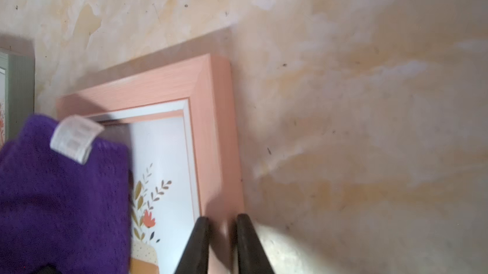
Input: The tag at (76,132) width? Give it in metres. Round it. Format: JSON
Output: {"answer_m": 0.02}
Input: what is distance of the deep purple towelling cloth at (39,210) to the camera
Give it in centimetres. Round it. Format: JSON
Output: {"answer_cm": 13}
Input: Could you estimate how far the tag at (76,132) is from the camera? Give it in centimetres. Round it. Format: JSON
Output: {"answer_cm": 12}
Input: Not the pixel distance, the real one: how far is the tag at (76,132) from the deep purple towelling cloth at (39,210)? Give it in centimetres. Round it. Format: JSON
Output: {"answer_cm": 6}
